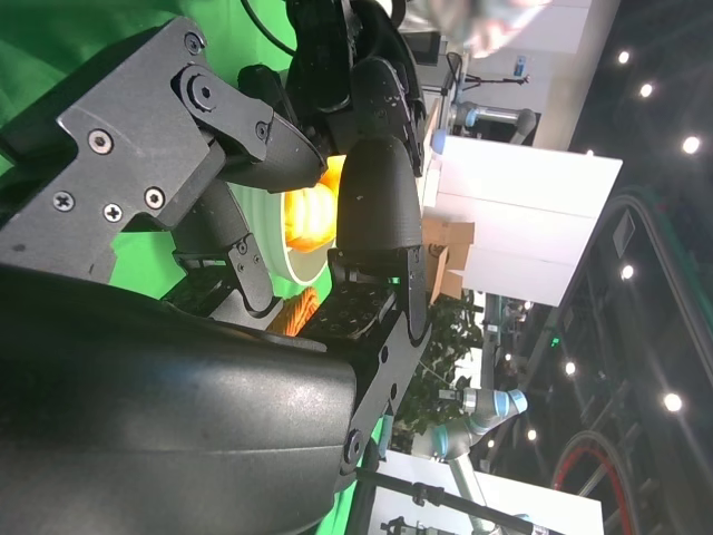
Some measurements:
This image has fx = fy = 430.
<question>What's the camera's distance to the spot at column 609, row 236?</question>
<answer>Approx. 163 in</answer>
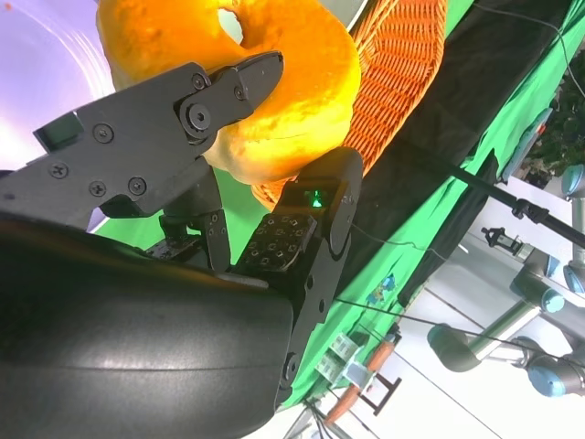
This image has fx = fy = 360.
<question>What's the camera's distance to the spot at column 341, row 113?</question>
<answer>Approx. 6 in</answer>
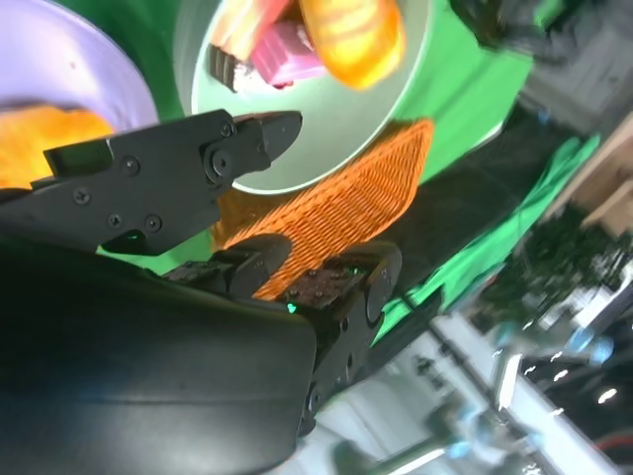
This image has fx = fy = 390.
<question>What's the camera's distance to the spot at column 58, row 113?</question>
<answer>Approx. 10 in</answer>
